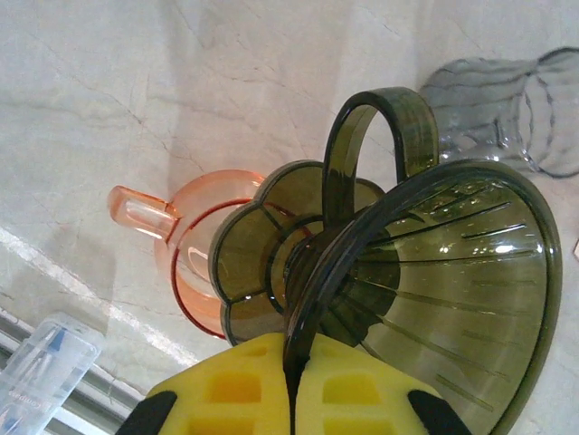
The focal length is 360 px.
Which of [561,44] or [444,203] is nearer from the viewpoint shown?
[444,203]

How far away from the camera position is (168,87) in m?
0.240

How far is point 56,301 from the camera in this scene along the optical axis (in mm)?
236

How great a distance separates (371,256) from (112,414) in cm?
23.6

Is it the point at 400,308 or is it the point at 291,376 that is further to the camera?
the point at 400,308

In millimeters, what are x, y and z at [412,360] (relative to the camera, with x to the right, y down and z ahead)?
(50, 56, 141)

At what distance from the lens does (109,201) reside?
0.218 metres

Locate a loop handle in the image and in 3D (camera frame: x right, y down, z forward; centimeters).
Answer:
[418,131], at (3.6, -2.3, 9.5)

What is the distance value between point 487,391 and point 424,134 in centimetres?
10.9

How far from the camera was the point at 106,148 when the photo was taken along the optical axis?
0.234 meters

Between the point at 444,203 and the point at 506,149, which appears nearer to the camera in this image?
the point at 444,203

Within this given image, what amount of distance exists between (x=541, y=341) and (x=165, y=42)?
263 mm

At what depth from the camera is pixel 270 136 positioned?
0.261 m

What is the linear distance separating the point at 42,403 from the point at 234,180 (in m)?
0.188

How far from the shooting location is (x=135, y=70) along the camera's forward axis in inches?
9.17

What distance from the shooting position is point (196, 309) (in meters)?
0.258

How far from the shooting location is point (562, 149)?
0.700ft

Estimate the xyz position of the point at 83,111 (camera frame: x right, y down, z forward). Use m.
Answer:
(-0.130, -0.070, 0.228)
